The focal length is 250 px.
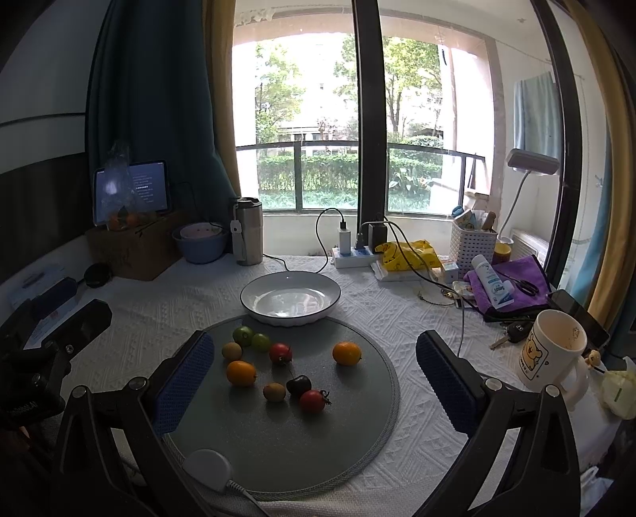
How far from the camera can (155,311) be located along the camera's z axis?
402mm

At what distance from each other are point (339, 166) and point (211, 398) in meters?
2.013

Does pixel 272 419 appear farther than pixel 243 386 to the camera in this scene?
No

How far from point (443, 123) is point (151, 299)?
239.9 centimetres

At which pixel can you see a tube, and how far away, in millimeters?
[493,284], 363 millimeters

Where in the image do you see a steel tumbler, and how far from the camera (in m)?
[247, 230], 0.565 m

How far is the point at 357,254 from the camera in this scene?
1.944ft

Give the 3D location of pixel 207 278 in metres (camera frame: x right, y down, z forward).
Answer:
(-0.253, 0.045, 0.535)

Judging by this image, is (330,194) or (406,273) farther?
(330,194)

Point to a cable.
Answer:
[207, 469]

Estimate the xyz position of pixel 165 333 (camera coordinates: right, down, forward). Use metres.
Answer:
(-0.256, 0.126, 0.348)

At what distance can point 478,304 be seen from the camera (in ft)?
1.192

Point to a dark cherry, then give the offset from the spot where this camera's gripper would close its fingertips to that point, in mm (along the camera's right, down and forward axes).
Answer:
(298, 383), offset (-19, 103, 120)

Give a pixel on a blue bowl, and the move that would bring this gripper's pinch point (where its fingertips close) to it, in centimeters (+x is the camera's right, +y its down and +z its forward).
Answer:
[200, 242], offset (-28.3, -7.8, 42.8)

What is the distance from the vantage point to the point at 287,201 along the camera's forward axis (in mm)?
2130

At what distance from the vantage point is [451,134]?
177.6 cm

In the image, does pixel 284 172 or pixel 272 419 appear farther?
pixel 284 172

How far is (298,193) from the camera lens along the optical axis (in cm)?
209.3

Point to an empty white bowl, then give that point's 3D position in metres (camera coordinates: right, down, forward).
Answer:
[289,298], at (-0.047, 0.073, 0.453)

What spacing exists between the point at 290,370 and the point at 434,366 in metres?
0.248

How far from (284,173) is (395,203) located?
100.9cm

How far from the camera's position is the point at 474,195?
180.2cm

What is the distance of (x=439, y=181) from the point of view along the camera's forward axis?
192.9 centimetres
